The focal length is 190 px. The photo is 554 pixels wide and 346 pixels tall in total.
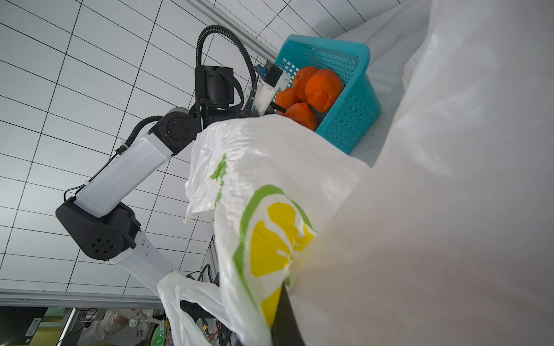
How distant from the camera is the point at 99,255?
1.220 ft

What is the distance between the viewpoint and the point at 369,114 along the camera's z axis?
0.301m

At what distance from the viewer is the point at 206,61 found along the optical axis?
26.92 inches

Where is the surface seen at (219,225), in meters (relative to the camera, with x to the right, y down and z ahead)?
(-0.022, 0.021, 0.084)

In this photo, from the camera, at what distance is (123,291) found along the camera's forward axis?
0.732 meters

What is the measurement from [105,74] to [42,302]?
2.326 feet

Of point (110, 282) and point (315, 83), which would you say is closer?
point (315, 83)

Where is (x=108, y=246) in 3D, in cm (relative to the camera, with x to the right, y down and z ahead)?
(-30.7, 13.1, 37.0)

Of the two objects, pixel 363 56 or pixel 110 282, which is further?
pixel 110 282

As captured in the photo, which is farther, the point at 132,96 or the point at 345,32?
the point at 132,96

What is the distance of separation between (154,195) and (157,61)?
1.398 feet

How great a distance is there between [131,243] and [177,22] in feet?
2.082

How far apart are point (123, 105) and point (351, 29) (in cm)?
69.2

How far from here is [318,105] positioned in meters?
0.389

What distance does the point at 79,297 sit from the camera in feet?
2.178

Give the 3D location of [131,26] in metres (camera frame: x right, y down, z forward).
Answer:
(-0.415, -0.415, 0.585)

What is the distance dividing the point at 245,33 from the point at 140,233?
0.672m

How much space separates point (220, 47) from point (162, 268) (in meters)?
0.673

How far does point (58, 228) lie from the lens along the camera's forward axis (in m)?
0.614

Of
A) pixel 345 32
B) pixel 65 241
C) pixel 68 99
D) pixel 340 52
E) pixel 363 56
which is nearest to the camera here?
pixel 363 56

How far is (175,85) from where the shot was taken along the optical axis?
0.665m

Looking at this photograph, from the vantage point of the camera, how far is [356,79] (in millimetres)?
237

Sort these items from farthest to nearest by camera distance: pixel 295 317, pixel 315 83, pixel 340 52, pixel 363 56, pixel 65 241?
1. pixel 65 241
2. pixel 315 83
3. pixel 340 52
4. pixel 363 56
5. pixel 295 317
